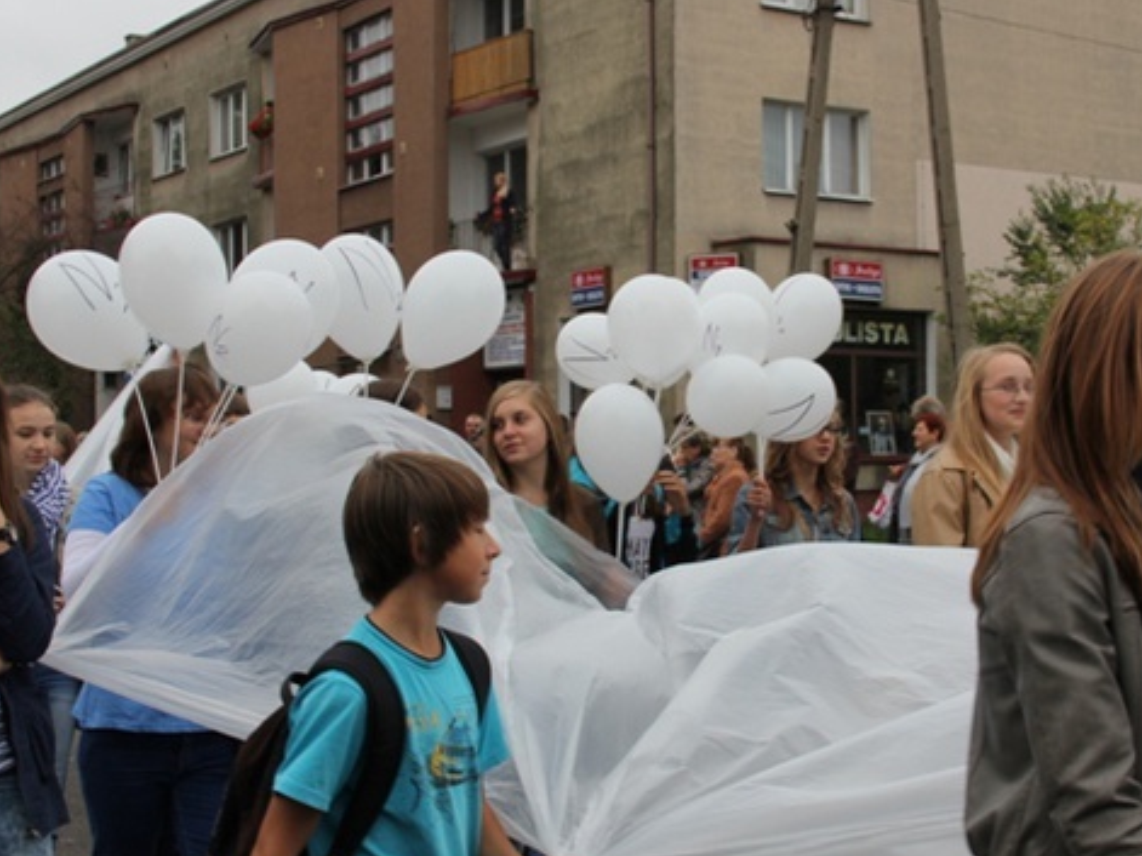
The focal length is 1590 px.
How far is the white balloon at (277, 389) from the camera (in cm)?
668.4
